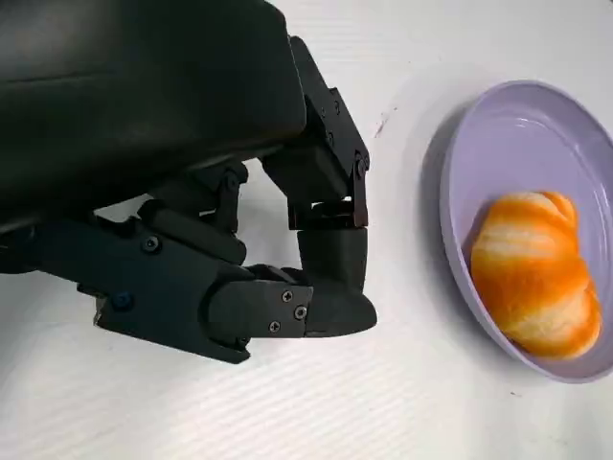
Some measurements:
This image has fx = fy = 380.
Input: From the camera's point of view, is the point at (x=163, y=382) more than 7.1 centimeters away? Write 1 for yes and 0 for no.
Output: 1
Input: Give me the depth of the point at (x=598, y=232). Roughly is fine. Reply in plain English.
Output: Somewhere near 30 centimeters.
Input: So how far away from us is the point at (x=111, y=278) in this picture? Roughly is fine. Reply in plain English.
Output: Close to 7 centimeters.
